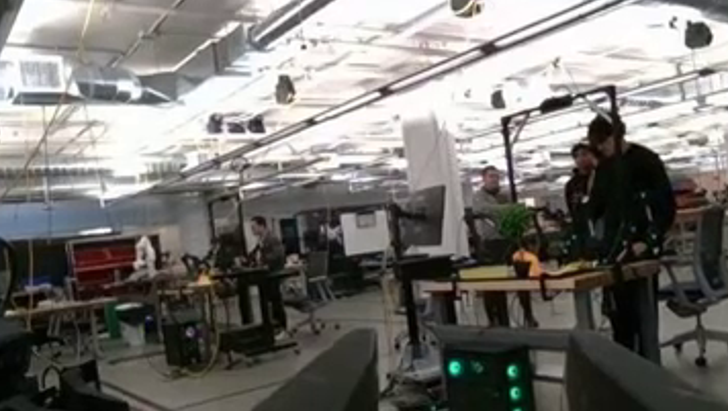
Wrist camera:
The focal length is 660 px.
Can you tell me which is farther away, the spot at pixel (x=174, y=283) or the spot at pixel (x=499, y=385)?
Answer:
the spot at pixel (x=174, y=283)
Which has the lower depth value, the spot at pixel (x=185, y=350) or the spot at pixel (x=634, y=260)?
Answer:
the spot at pixel (x=634, y=260)
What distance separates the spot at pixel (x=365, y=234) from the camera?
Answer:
about 5.32 m
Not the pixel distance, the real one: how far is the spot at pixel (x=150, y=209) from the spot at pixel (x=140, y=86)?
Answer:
about 1.12 m
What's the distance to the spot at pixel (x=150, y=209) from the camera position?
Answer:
about 6.32 m
